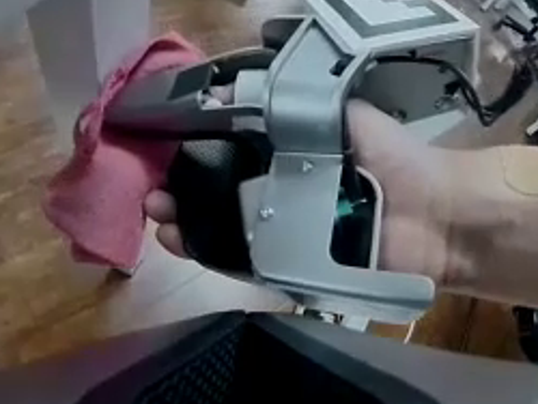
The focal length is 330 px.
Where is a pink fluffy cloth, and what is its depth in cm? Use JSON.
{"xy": [93, 200], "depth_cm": 15.6}
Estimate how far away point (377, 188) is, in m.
0.116
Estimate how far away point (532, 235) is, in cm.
10.0
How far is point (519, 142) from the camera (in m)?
1.444
